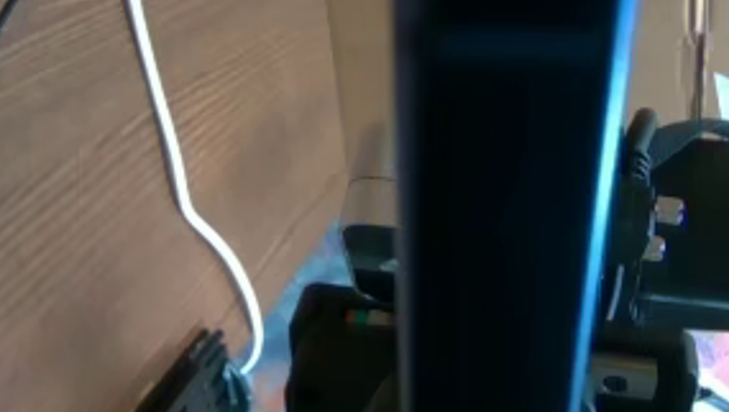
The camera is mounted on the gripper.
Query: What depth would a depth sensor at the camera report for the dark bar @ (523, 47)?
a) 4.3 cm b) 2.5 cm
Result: a)
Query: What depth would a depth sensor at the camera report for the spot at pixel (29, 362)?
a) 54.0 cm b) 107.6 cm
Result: a)
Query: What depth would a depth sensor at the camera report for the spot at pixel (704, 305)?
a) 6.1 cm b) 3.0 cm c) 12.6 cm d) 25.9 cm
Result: d)
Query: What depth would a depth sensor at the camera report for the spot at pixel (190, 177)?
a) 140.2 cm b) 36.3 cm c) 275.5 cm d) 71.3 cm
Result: d)
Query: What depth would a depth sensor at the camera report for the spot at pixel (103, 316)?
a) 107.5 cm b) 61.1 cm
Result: b)
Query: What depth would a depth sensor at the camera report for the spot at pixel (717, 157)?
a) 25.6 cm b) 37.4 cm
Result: a)
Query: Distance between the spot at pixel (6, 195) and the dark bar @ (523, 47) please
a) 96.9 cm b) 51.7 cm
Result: b)
